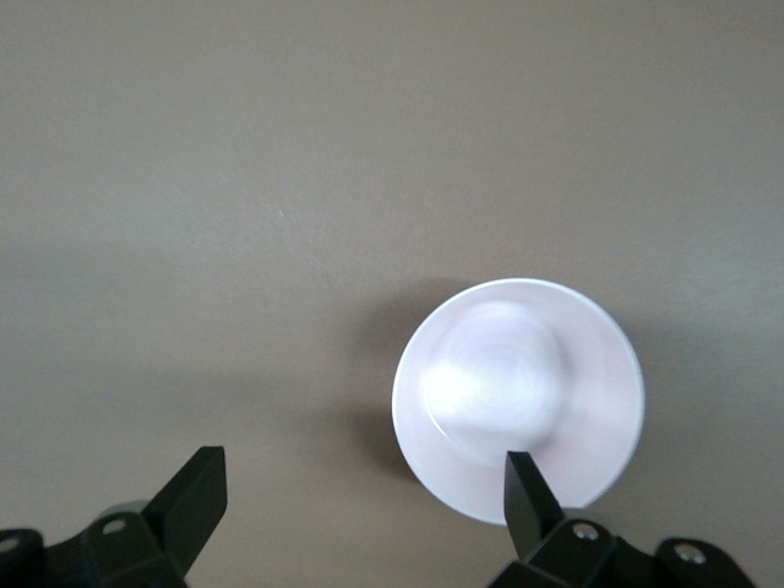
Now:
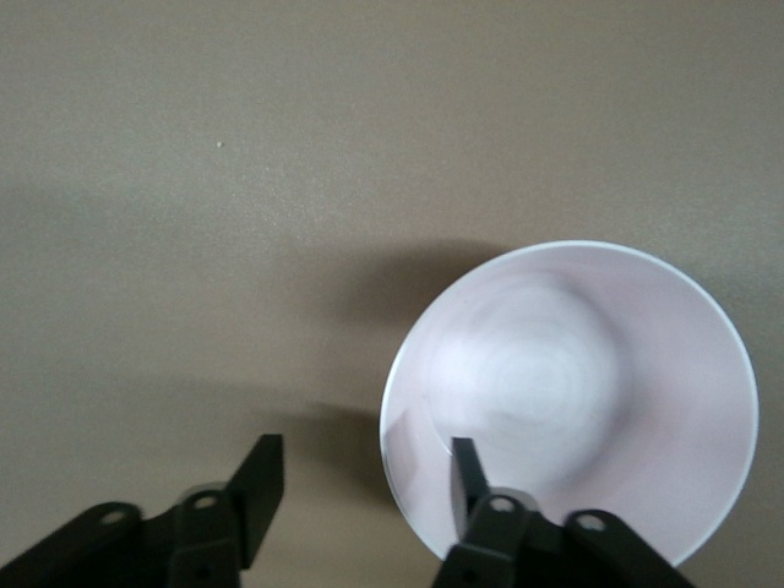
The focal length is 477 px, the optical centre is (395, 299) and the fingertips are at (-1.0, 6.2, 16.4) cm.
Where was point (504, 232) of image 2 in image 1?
[478, 273]
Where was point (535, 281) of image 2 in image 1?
[500, 306]
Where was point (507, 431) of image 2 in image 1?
[483, 416]
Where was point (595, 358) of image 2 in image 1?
[545, 363]
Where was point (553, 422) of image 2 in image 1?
[515, 409]
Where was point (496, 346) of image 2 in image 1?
[473, 353]
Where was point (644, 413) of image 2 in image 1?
[579, 404]
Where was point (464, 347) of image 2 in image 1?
[450, 355]
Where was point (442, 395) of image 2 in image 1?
[435, 389]
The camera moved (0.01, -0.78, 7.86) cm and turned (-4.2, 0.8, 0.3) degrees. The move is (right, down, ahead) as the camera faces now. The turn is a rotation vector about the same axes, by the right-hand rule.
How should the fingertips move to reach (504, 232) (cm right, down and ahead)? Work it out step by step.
Same point in image 1: (478, 273)
Lens distortion: small
Without the rotation = (478, 273) rotated by (4.2, -0.8, -0.3) degrees = (471, 237)
Disparity in x = 471 - 504 = -33 px
Pixels from centre = 471 - 395 = 76 px
Depth = (focal length · move right - pixels from centre · move ahead) / disparity = (477 · 0.01 - 76 · 7.86) / (-33) = (4.77 - 597.36) / (-33) = -592.59 / (-33) = 18.0 cm
Right of the camera = (x - centre x) · depth / focal length = (504 - 395) · 18.0 / 477 = 4.1 cm
Down from the camera = (y - centre y) · depth / focal length = (232 - 299) · 18.0 / 477 = -2.5 cm
Offset = (right, down, depth) - fingertips = (4.1, -2.5, 18.0) - (-1.0, 6.2, 16.4) = (5.1, -8.7, 1.6) cm
Between the fingers? no
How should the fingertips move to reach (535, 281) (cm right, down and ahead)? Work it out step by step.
Same point in image 1: (500, 306)
Lens distortion: small
Without the rotation = (500, 306) rotated by (4.2, -0.8, -0.3) degrees = (493, 270)
Disparity in x = 493 - 535 = -42 px
Pixels from centre = 493 - 395 = 98 px
Depth = (focal length · move right - pixels from centre · move ahead) / disparity = (477 · 0.01 - 98 · 7.86) / (-42) = (4.77 - 770.28) / (-42) = -765.51 / (-42) = 18.2 cm
Right of the camera = (x - centre x) · depth / focal length = (535 - 395) · 18.2 / 477 = 5.3 cm
Down from the camera = (y - centre y) · depth / focal length = (281 - 299) · 18.2 / 477 = -0.7 cm
Offset = (right, down, depth) - fingertips = (5.3, -0.7, 18.2) - (-1.0, 6.2, 16.4) = (6.3, -6.9, 1.8) cm
Between the fingers? no
